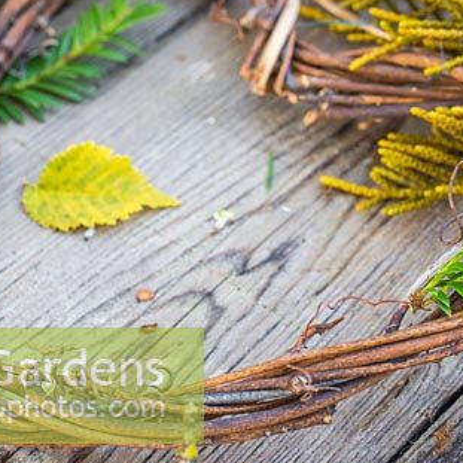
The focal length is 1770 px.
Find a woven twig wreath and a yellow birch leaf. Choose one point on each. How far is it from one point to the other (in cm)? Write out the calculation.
Woven twig wreath: at (297, 81), depth ~ 49.8 cm
Yellow birch leaf: at (90, 189), depth ~ 49.8 cm
Difference in the image plane ~ 6.6 cm
Depth difference = 49.8 - 49.8 = 0.0 cm
Total distance = sqrt(difference in the image plane**2 + depth difference**2) = sqrt(6.6**2 + 0.0**2) = 6.6 cm
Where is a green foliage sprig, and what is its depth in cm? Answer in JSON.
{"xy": [73, 60], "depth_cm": 53.5}
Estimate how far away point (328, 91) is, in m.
0.493
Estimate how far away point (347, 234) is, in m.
0.491
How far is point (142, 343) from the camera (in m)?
0.471
